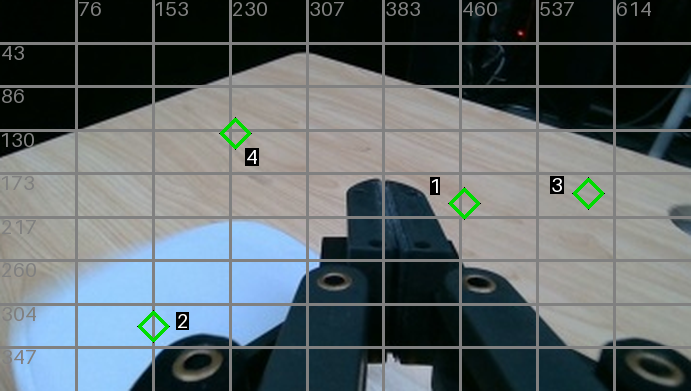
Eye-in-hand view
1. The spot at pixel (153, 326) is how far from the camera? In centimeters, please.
26.4 centimetres.
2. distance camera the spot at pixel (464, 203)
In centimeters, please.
36.6 centimetres.
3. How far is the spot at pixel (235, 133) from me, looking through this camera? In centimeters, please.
46.5 centimetres.
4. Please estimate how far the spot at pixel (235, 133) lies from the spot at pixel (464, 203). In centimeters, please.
25.8 centimetres.
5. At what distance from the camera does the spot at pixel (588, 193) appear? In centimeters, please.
37.5 centimetres.
